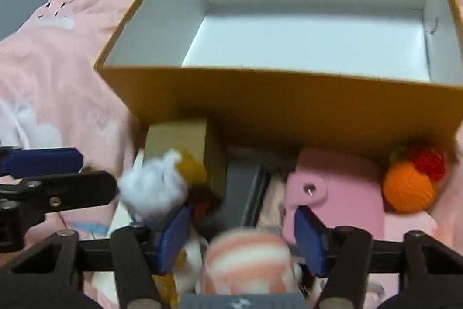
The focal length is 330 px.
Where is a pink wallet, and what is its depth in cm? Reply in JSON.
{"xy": [339, 190], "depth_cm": 23.9}
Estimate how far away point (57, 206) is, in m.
0.146
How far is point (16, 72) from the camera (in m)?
0.341
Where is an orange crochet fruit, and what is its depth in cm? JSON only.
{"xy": [409, 190], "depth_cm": 21.2}
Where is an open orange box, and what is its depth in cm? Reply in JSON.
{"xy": [291, 103], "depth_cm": 23.3}
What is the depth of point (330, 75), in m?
0.193
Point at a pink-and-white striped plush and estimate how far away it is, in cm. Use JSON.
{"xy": [247, 260], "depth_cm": 16.0}
